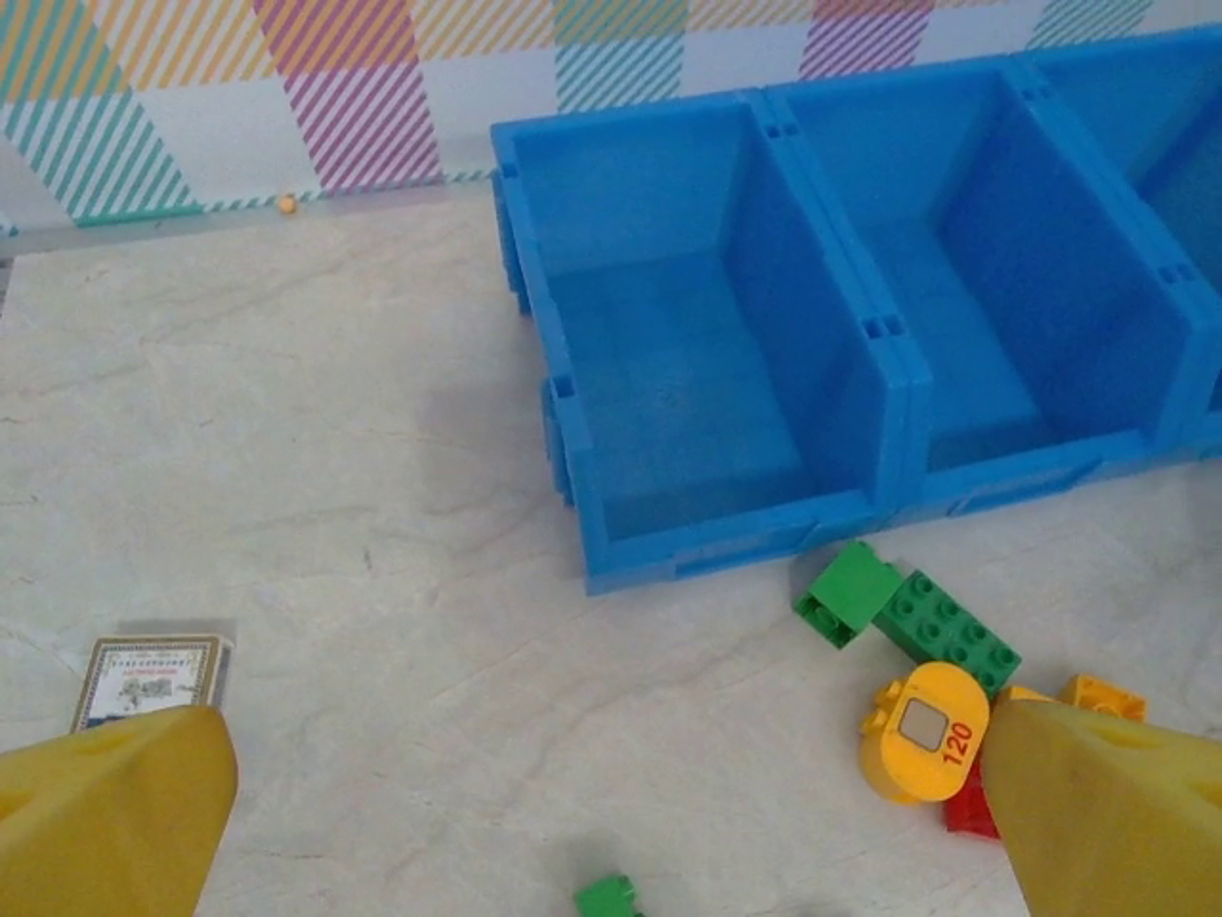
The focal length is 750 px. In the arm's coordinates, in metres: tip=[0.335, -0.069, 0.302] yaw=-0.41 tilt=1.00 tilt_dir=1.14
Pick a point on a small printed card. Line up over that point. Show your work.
Small printed card: at (153, 681)
Going straight down, the gripper lands at: (584, 863)
Error right in the picture ~ -0.204 m
Error up in the picture ~ 0.075 m
Picture right, in the arm's axes = (cos(yaw), sin(yaw)) = (cos(-0.41), sin(-0.41)) = (0.917, -0.399)
Picture up, in the arm's axes = (-sin(yaw), cos(yaw)) = (0.399, 0.917)
Move = error right * picture right + error up * picture up = -0.204 * (0.917, -0.399) + 0.075 * (0.399, 0.917) = (-0.157, 0.150) m
Target = tip + move = (0.335, -0.069) + (-0.157, 0.150) = (0.178, 0.081) m
Length of the move = sqrt((-0.157)**2 + 0.150**2) = 0.217 m
Lined up before the move (within 0.02 m)? 0.217 >= 0.02, so no
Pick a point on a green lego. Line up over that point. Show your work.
Green lego: at (852, 587)
Going straight down, the gripper lands at: (584, 863)
Error right in the picture ~ 0.129 m
Error up in the picture ~ 0.117 m
Picture right, in the arm's axes = (cos(yaw), sin(yaw)) = (cos(-0.41), sin(-0.41)) = (0.917, -0.399)
Picture up, in the arm's axes = (-sin(yaw), cos(yaw)) = (0.399, 0.917)
Move = error right * picture right + error up * picture up = 0.129 * (0.917, -0.399) + 0.117 * (0.399, 0.917) = (0.165, 0.056) m
Target = tip + move = (0.335, -0.069) + (0.165, 0.056) = (0.500, -0.013) m
Length of the move = sqrt(0.165**2 + 0.056**2) = 0.174 m
Lined up before the move (within 0.02 m)? 0.174 >= 0.02, so no
